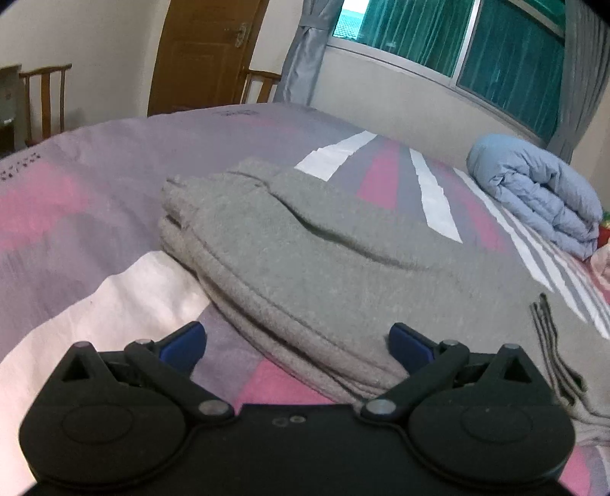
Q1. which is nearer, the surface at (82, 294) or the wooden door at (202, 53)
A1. the surface at (82, 294)

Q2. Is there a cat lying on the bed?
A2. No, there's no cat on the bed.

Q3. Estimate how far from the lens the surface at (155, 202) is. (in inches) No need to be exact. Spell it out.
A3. eight inches

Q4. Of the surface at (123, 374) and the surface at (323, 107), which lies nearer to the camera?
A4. the surface at (123, 374)

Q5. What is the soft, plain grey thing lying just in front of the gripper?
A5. A folded piece of grey fabric, perhaps clothing

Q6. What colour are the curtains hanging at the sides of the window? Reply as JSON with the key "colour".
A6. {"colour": "grey"}

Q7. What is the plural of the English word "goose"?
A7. Geese

